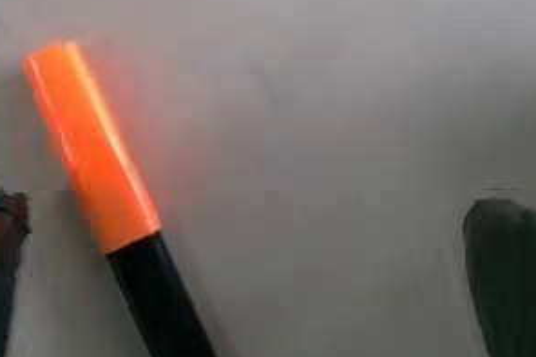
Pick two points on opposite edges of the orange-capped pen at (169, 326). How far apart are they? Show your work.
Actual span ≈ 1.0 cm
Edge pixels: (142, 338), (198, 314)
Span in the image = √((198 - 142)² + (338 - 314)²) = 61 px
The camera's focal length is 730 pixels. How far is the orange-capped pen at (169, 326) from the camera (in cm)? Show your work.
Depth = focal length × actual span / span in the image = 730 × 1.0 / 61 = 12.0 cm
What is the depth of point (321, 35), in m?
0.135
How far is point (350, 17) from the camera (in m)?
0.136
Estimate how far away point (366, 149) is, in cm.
13.3
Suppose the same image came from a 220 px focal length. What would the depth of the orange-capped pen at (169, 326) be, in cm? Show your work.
Depth = focal length × actual span / span in the image = 220 × 1.0 / 61 = 3.6 cm
